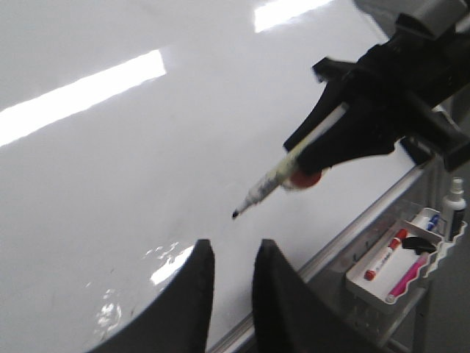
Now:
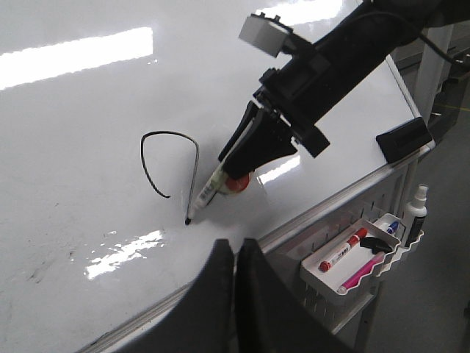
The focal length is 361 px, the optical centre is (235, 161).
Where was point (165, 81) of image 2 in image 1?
[189, 134]
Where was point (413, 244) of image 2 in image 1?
[456, 237]
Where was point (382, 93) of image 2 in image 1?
hidden
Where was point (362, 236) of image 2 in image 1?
[403, 237]
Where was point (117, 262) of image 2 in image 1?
hidden
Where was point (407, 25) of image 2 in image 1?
moved
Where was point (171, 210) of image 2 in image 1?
hidden
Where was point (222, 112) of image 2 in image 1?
[245, 151]
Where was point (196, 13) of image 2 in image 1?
[207, 62]
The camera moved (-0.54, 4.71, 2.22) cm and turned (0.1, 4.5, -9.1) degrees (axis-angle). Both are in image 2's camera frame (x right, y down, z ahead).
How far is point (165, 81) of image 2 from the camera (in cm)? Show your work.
In image 1: (189, 134)
Lens distortion: small
With the camera's turn undone = (189, 134) rotated by (-0.1, -4.5, 9.1) degrees = (165, 125)
Shift in y = 125 - 81 = 44 px
Pixels from centre = 125 - 161 = -36 px
Depth = (focal length × move down - pixels from centre × move ahead) / shift = (361 × 4.71 - (-36) × 2.22) / 44 = (1700.31 - (-79.92)) / 44 = 1780.23 / 44 = 40.5 cm
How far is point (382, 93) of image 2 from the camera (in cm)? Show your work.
In image 1: hidden, so can't triangulate
Depth ≈ 65.5 cm
